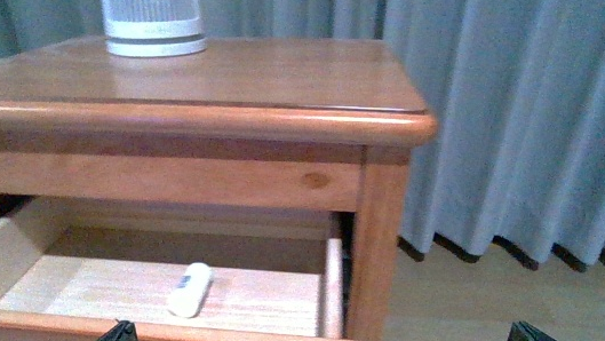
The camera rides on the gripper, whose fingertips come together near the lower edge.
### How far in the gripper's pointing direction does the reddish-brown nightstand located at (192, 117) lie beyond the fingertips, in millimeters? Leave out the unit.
280

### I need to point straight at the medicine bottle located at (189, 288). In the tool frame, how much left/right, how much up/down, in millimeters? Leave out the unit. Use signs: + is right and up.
(-103, -207)

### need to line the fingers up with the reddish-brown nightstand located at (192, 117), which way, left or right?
left

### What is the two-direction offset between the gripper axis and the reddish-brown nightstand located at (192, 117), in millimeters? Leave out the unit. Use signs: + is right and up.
(-80, -28)

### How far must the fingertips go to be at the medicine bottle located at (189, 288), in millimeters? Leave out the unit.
376

